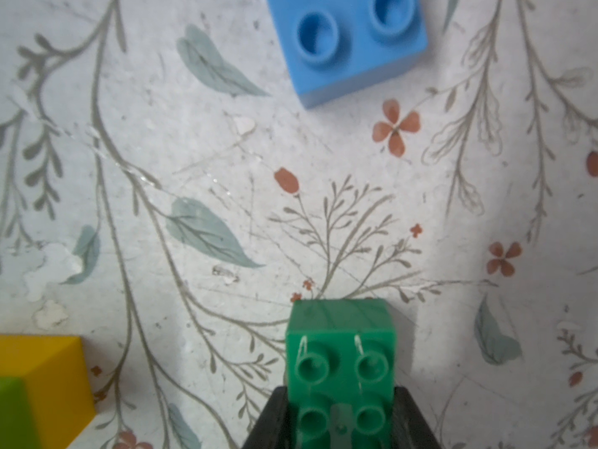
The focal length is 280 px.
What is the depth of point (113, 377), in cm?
10.2
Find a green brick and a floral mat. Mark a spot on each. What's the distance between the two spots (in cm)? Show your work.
Green brick: pixel (339, 346), depth ≈ 7.9 cm
Floral mat: pixel (201, 170), depth ≈ 8.7 cm
Difference across the image ≈ 6.4 cm
Depth difference = 8.7 - 7.9 = 0.8 cm
Total distance = √(difference across the image² + depth difference²) = √(6.4² + 0.8²) = 6.4 cm
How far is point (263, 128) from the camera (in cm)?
8.4
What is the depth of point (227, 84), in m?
0.081
